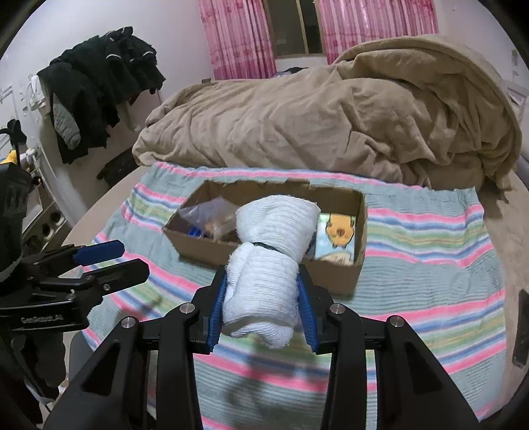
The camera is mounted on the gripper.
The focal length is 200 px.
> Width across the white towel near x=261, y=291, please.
Approx. 4cm
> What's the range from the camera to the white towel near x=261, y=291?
Approx. 9cm
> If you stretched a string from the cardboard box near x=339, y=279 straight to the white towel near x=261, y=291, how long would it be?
Approx. 13cm
